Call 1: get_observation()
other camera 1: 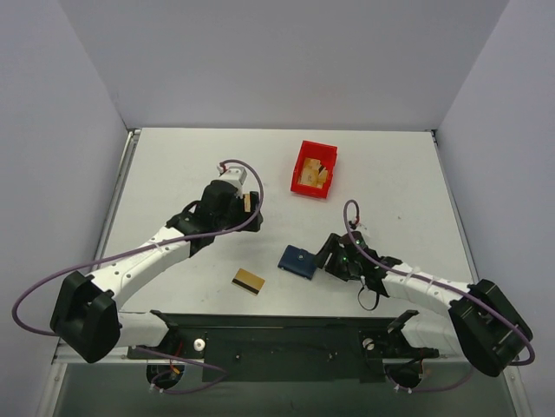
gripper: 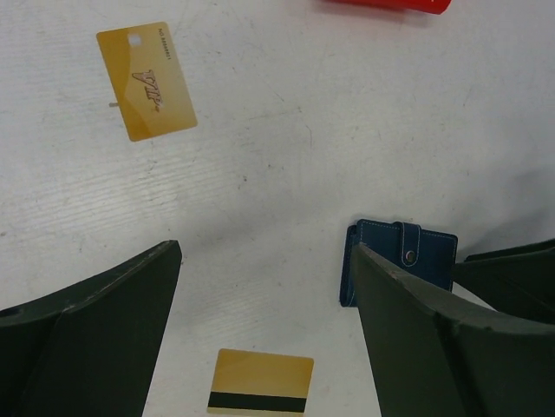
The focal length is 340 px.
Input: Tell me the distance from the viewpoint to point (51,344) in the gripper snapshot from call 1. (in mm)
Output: approximately 67 millimeters
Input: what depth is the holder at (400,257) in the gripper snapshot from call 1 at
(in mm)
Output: approximately 299 millimeters
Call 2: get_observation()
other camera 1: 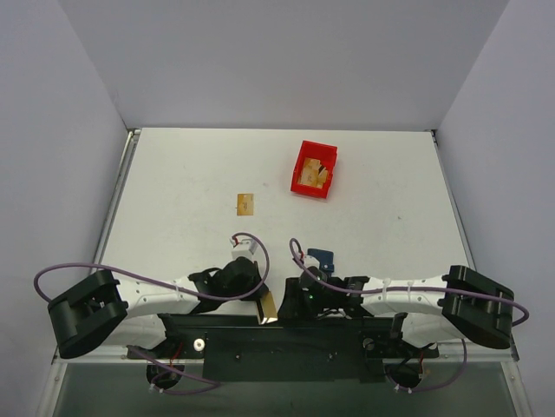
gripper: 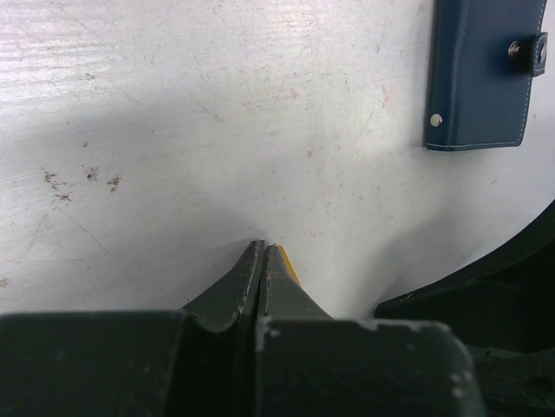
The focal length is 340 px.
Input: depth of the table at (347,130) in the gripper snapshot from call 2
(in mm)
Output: approximately 162 millimeters
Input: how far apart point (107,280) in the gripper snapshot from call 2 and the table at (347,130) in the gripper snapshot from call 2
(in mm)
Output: approximately 121 millimeters
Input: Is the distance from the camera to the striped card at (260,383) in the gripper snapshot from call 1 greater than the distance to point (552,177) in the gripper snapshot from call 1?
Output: no
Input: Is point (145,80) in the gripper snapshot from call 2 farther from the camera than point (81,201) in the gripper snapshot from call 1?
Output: no
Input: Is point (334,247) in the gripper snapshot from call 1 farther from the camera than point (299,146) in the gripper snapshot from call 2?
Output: yes
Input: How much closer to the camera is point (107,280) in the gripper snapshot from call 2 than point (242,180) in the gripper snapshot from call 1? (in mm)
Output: 159 millimeters
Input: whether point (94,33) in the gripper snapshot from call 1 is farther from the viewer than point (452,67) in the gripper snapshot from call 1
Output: no
